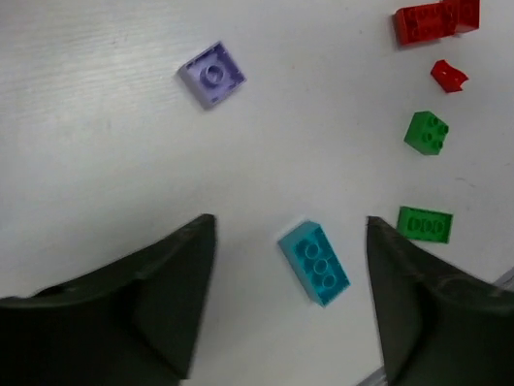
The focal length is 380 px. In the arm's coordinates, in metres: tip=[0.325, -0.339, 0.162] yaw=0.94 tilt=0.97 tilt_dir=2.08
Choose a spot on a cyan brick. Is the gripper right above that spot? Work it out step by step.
Cyan brick: at (315, 262)
Where the gripper would land: (193, 198)
Gap right in the picture ≈ 0.092 m
Gap up in the picture ≈ -0.054 m
Picture right, in the arm's axes = (cos(yaw), sin(yaw)) = (cos(0.94), sin(0.94)) = (0.590, 0.808)
Picture up, in the arm's axes = (-sin(yaw), cos(yaw)) = (-0.808, 0.590)
Move = gap right × picture right + gap up × picture up = 0.092 × (0.590, 0.808) + (-0.054) × (-0.808, 0.590) = (0.098, 0.042) m
New position = tip + move = (0.325, -0.339) + (0.098, 0.042) = (0.423, -0.297) m
Length of the move = √(0.098² + 0.042²) = 0.107 m
Lined up (within 0.02 m)? 0.107 ≥ 0.02, so no
